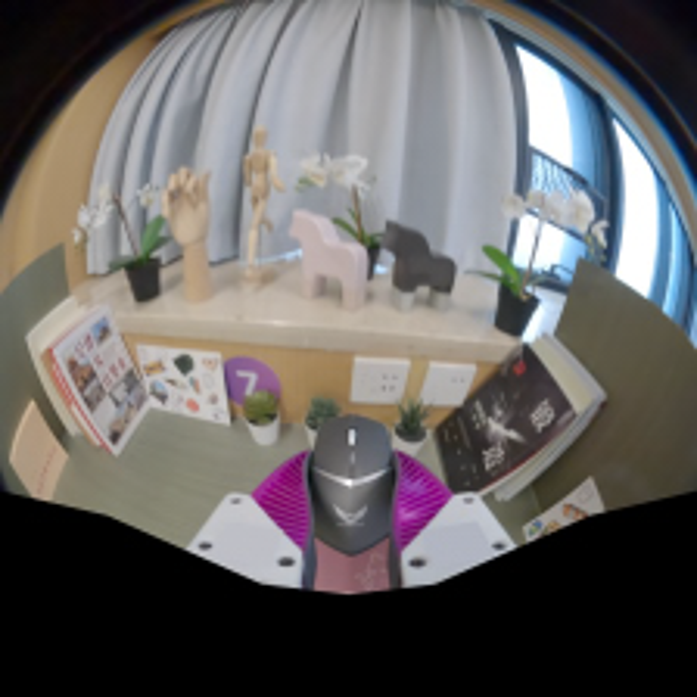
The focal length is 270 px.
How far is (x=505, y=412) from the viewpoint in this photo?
37.1 centimetres

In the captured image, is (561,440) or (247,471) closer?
(561,440)

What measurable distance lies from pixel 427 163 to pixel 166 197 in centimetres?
62.9

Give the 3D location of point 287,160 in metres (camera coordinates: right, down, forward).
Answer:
(-0.161, -0.494, 0.580)

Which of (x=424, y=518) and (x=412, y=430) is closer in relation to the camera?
(x=424, y=518)

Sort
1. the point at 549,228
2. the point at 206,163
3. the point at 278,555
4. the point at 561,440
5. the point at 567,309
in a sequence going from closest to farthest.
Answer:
the point at 278,555
the point at 561,440
the point at 567,309
the point at 206,163
the point at 549,228

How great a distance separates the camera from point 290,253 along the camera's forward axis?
0.733 metres

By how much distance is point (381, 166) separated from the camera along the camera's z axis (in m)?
0.561

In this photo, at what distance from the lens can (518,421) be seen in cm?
33.9

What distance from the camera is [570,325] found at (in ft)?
1.109

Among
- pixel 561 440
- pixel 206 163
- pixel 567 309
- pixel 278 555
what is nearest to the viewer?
pixel 278 555

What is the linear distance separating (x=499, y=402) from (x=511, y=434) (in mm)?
65

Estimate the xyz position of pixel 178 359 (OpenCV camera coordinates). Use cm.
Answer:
(-31.1, 2.2, 42.8)

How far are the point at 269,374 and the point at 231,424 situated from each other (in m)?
0.144

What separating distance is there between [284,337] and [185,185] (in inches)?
12.42

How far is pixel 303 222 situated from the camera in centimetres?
41.5

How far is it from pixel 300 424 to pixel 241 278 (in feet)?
1.112

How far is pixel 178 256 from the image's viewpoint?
27.95 inches

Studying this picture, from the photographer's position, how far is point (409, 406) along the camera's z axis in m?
0.435

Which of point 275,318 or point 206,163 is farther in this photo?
point 206,163

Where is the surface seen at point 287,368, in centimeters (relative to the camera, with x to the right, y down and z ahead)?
(-10.0, 3.4, 43.8)

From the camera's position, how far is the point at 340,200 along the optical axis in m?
0.654

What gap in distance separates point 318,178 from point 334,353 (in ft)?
0.989
